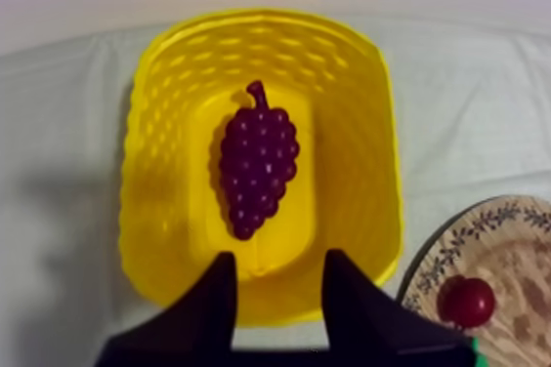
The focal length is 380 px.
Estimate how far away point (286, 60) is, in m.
0.337
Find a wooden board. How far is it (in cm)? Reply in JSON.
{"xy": [513, 244], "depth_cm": 36.0}
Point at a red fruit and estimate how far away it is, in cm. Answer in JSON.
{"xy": [467, 304], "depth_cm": 30.9}
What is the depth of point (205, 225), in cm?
34.9
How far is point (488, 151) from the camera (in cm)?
38.5
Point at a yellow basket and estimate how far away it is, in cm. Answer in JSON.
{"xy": [317, 63], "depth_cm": 32.9}
